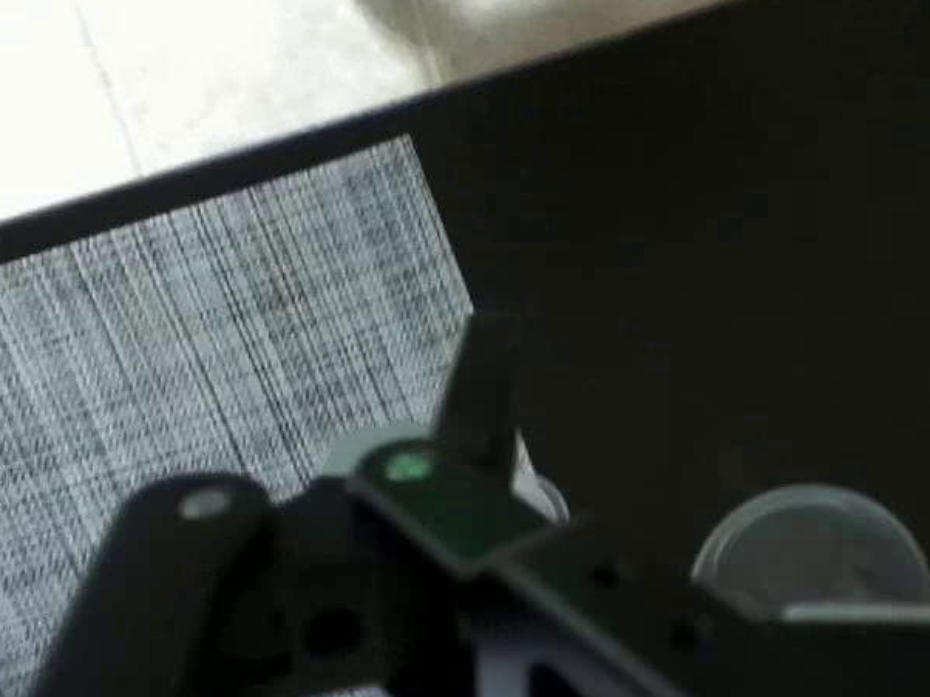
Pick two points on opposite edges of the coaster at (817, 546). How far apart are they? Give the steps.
Physical span ~ 8.2 cm
Edges: (696, 556), (916, 541)
Span in the image = sqrt((916 - 696)**2 + (556 - 541)**2) = 221 px
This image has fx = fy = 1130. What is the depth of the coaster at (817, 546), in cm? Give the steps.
Distance = focal length * physical span / span in the image = 1130 * 8.2 / 221 = 41.9 cm
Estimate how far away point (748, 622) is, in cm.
8.6
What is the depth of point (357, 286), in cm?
42.2
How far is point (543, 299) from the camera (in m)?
0.427
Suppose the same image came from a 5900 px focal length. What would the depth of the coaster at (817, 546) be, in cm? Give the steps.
Distance = focal length * physical span / span in the image = 5900 * 8.2 / 221 = 218.9 cm
